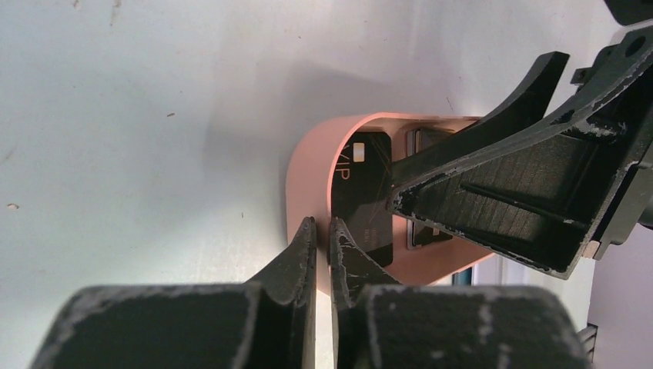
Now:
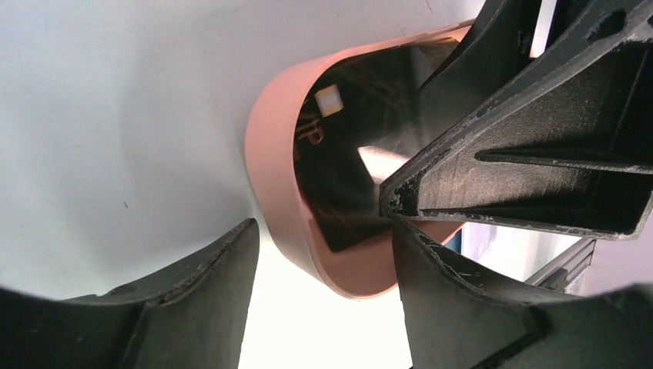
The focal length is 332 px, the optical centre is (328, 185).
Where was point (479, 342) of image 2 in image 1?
on the gripper
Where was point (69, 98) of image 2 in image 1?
[230, 136]
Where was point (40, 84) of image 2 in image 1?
[218, 126]
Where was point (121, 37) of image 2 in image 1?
[265, 104]
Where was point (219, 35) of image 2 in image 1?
[319, 110]
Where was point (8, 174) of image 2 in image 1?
[187, 179]
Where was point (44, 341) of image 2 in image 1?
on the gripper
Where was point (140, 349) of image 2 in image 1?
on the gripper
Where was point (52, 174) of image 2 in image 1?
[208, 184]
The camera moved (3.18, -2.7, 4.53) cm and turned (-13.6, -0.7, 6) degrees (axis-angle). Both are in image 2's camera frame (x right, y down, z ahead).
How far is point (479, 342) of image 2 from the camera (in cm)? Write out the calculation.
In image 1: it moves with the camera, so can't triangulate
Depth by eye ≈ 6.4 cm
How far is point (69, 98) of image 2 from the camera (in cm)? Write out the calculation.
In image 1: (230, 136)
Lens distortion: small
Without the rotation = (230, 136) rotated by (13.6, 0.7, -6) degrees = (219, 63)
Parallax in x = 219 − 69 = 150 px
Pixels from centre = 219 − 328 = -109 px
Depth = (focal length × move right − pixels from centre × move ahead) / parallax = (332 × 3.18 − (-109) × 4.53) / 150 = (1055.76 − (-493.77)) / 150 = 1549.53 / 150 = 10.3 cm
